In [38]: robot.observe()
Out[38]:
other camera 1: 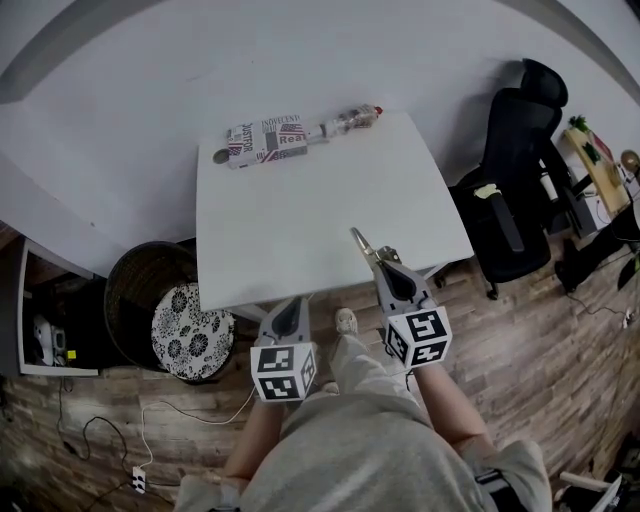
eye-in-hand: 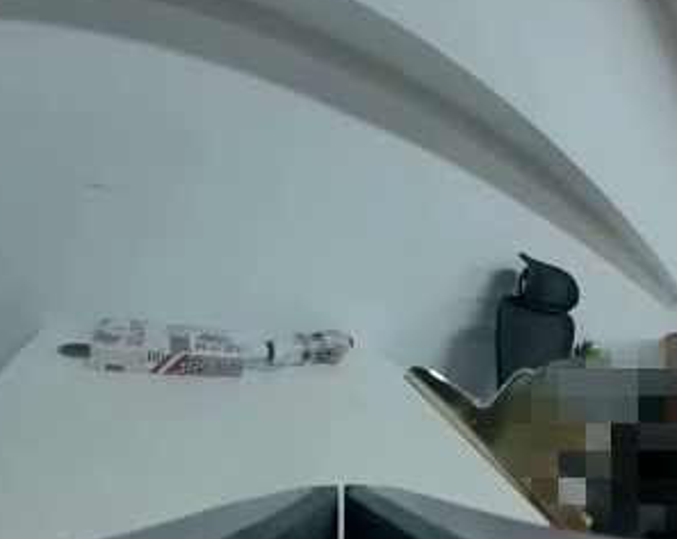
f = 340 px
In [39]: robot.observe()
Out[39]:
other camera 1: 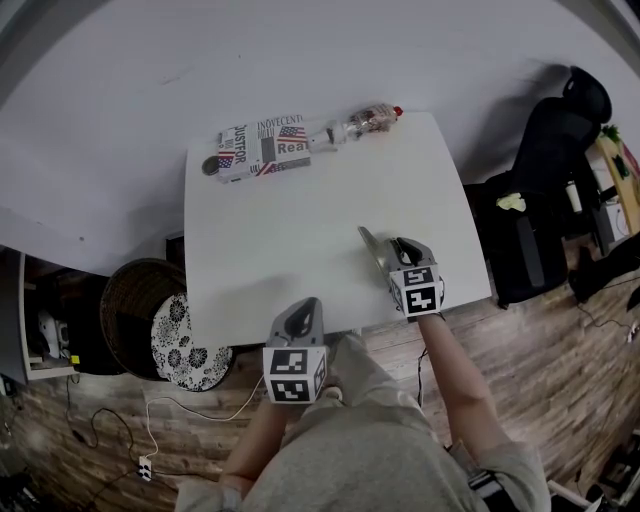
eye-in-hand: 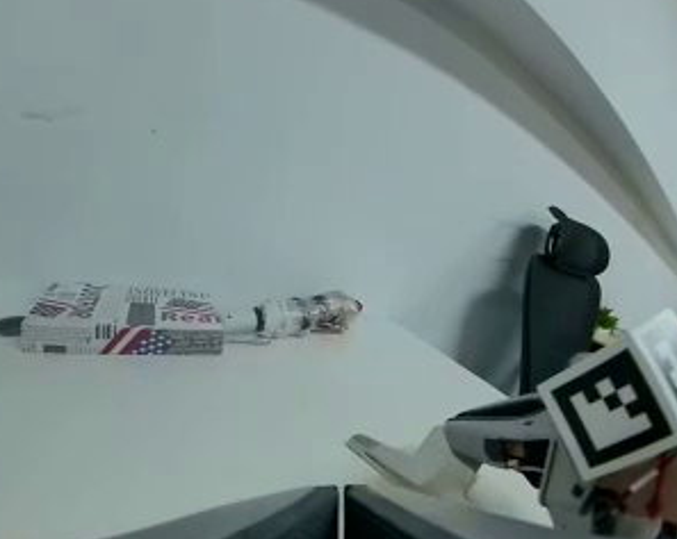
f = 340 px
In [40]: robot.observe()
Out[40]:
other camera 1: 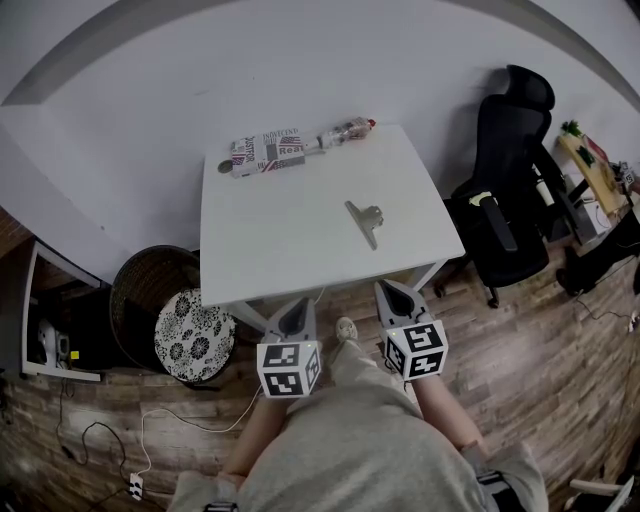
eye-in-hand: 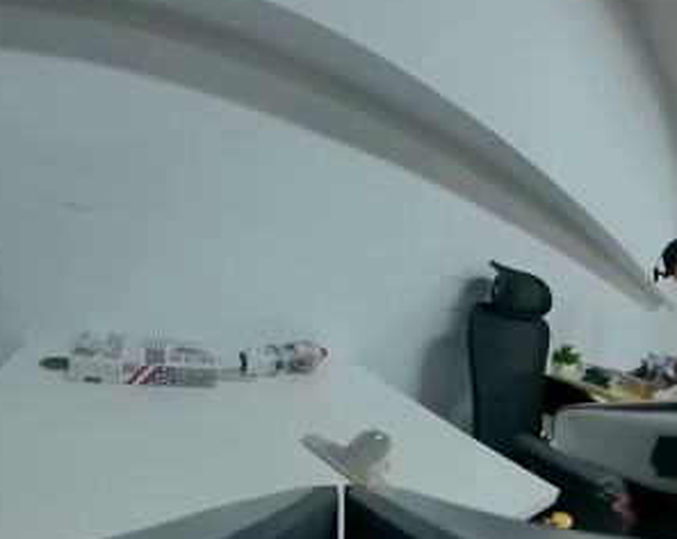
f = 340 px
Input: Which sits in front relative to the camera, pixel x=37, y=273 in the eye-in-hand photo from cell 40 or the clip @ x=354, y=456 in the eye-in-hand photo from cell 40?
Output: The clip @ x=354, y=456 in the eye-in-hand photo from cell 40.
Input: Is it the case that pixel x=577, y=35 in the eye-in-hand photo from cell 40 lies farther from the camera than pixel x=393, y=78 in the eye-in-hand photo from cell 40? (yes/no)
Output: Yes.
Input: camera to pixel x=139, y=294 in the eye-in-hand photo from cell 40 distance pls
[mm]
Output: About 652mm.
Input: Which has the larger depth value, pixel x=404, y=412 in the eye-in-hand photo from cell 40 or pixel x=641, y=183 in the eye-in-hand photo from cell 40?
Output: Pixel x=641, y=183 in the eye-in-hand photo from cell 40.
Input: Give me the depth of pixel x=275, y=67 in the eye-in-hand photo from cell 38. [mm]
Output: About 680mm.
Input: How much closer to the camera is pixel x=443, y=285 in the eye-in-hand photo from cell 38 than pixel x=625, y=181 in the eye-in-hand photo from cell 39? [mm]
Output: 274mm.
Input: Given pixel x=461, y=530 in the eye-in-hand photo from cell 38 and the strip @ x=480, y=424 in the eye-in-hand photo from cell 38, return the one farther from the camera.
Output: The strip @ x=480, y=424 in the eye-in-hand photo from cell 38.
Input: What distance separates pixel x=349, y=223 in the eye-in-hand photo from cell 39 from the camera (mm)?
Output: About 684mm.
